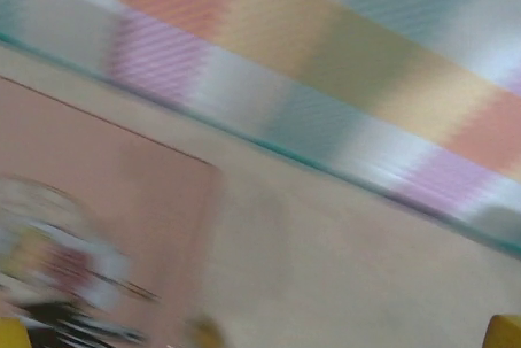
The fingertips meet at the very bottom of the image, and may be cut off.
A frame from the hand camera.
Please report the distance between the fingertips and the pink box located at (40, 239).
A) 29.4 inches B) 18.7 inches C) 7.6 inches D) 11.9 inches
C
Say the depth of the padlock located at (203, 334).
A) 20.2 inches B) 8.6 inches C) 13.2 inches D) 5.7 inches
C
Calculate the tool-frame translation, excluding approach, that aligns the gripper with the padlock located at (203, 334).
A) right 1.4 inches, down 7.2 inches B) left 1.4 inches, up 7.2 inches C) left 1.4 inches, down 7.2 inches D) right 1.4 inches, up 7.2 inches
C
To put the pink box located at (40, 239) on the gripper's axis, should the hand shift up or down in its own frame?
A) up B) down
B
